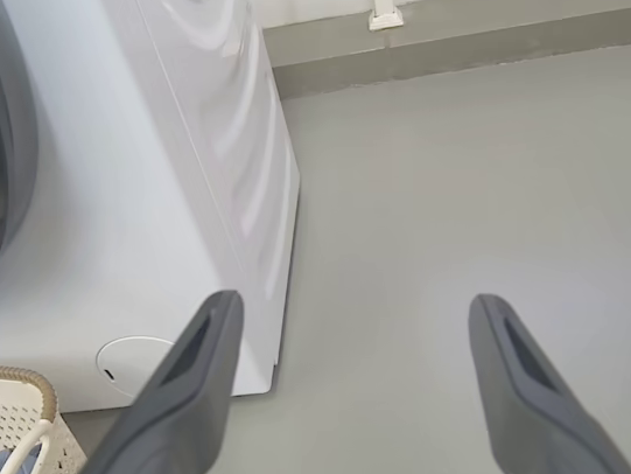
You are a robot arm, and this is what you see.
[request] What depth does the camera see point (383, 396) at in inches? A rough figure will do.
[reply] Its depth is about 23 inches.
[request] Which of these two is further from the camera: point (346, 215), point (366, 387)?
[reply] Point (346, 215) is further away.
[request] Say whether point (201, 71) is located less than 49 inches from the camera that shot this.
[reply] yes
